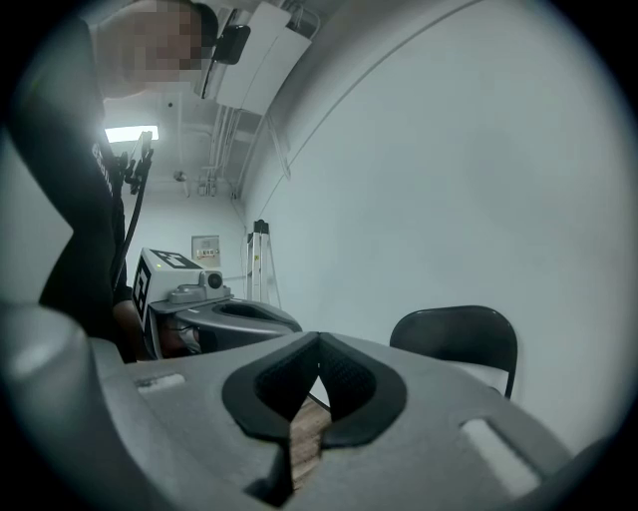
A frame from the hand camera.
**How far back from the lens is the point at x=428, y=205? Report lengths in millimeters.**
424 millimeters

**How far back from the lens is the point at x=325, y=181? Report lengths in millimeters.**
804 millimeters

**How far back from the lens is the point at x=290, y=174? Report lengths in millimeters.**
1110 millimeters

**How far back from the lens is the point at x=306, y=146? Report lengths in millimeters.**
908 millimeters

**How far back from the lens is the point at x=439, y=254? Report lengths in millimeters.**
417 millimeters

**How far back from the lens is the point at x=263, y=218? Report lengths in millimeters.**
1720 millimeters

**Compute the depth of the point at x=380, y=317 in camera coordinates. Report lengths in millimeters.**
615 millimeters

